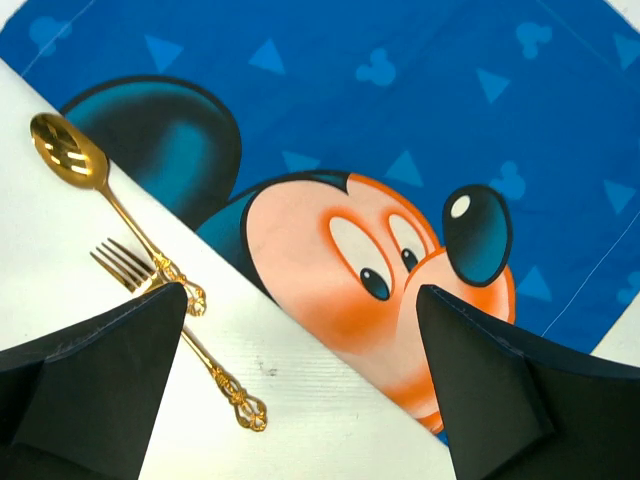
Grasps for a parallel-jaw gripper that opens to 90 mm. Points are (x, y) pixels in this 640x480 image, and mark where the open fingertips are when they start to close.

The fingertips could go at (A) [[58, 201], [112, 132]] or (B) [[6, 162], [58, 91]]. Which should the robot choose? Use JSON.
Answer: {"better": "A", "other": "slips"}

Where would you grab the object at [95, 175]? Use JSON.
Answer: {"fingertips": [[45, 180], [99, 128]]}

